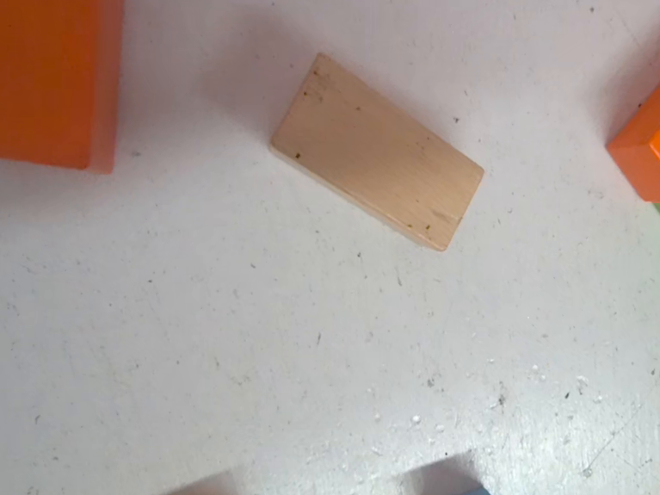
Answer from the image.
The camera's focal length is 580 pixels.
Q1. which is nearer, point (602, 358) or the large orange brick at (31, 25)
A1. The large orange brick at (31, 25).

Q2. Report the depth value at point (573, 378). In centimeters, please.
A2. 22.2 cm.

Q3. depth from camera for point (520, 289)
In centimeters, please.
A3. 21.6 cm.

